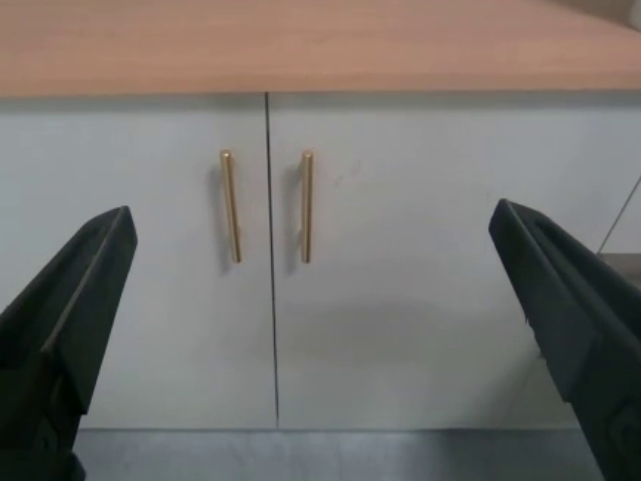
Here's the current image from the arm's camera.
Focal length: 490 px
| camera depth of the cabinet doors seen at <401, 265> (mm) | 622 |
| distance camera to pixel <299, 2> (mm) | 620 |
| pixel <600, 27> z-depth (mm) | 561 |
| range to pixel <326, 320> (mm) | 691 |
